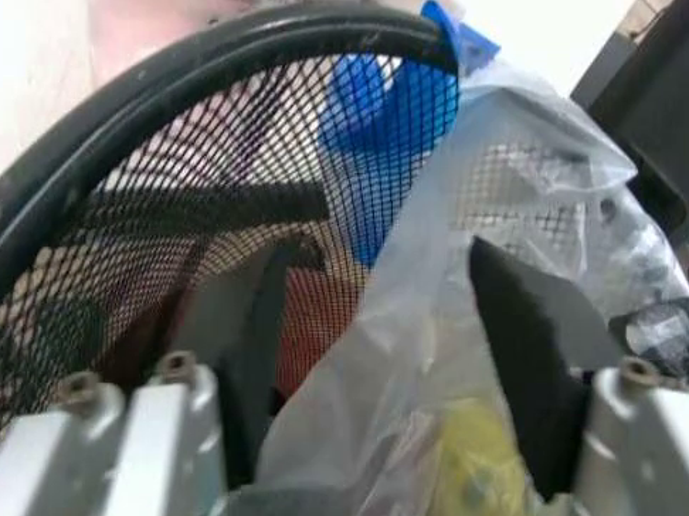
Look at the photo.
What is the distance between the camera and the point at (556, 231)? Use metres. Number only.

0.156

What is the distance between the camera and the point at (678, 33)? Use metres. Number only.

0.631

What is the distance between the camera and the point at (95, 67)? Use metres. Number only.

0.286

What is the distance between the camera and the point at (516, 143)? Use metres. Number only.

0.148

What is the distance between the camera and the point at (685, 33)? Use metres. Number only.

0.622

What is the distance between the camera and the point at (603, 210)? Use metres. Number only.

0.150

